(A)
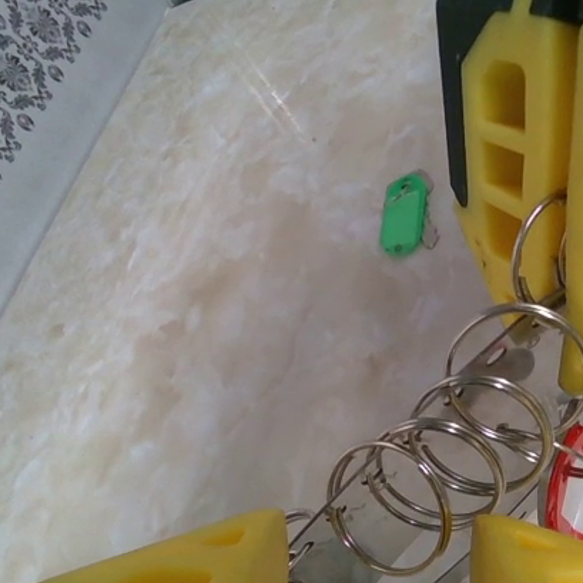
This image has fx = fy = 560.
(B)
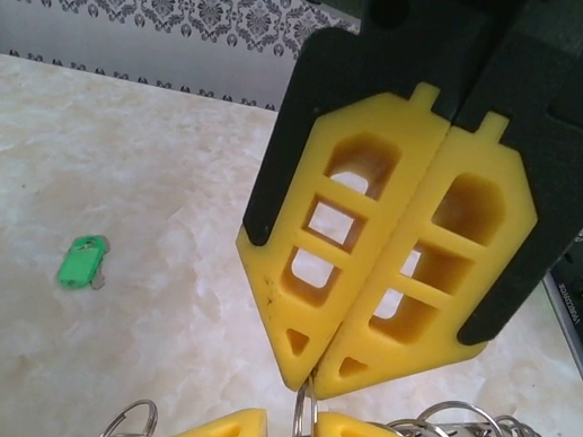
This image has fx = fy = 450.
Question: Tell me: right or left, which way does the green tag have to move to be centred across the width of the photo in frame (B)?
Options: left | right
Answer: right

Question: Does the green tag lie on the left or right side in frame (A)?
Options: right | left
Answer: right

